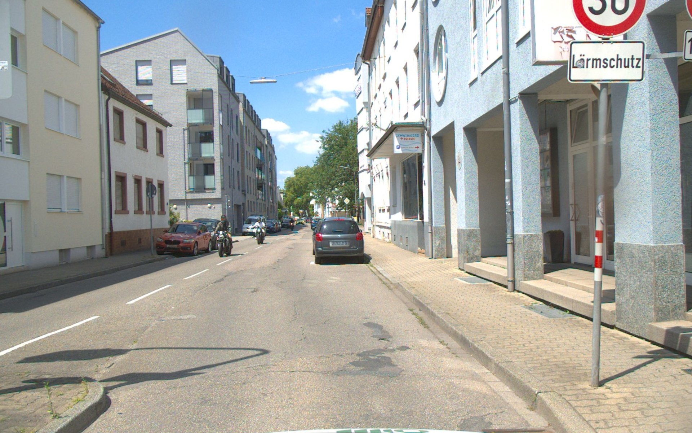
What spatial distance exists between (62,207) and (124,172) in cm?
633

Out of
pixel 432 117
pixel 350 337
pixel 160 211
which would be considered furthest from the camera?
pixel 160 211

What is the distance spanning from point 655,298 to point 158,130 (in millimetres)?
30807

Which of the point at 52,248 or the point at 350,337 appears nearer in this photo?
the point at 350,337

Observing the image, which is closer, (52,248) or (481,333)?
(481,333)

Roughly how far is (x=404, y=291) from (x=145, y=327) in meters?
5.47

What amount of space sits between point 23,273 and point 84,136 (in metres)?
6.76

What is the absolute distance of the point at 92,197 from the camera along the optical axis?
23894 mm

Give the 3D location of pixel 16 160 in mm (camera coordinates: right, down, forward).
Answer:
(-10508, -1574, 18266)

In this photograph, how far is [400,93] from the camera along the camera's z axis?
23883mm

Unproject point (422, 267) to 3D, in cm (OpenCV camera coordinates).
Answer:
(200, 146, 1631)

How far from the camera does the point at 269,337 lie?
7573 millimetres

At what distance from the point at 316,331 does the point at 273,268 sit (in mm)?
10615

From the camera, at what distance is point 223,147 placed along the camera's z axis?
54.0m

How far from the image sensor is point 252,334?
7731 mm

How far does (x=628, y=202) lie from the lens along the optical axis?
6763mm

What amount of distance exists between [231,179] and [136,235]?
29.8 m

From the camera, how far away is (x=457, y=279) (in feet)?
42.5

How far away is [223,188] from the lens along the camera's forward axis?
53.8 meters

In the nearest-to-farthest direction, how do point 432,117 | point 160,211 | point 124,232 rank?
point 432,117
point 124,232
point 160,211

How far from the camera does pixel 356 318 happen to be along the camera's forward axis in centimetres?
922

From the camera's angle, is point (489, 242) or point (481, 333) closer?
point (481, 333)

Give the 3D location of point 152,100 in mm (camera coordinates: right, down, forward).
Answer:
(-17644, -9479, 51713)
